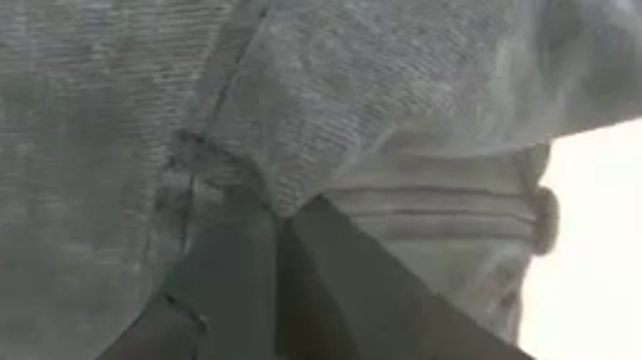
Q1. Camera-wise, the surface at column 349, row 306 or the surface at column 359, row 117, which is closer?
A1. The surface at column 349, row 306.

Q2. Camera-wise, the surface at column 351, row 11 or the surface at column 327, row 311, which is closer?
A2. The surface at column 327, row 311.

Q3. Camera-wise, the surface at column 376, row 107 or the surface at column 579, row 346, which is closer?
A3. The surface at column 376, row 107.

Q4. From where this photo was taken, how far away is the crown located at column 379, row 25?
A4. 11.6 centimetres.

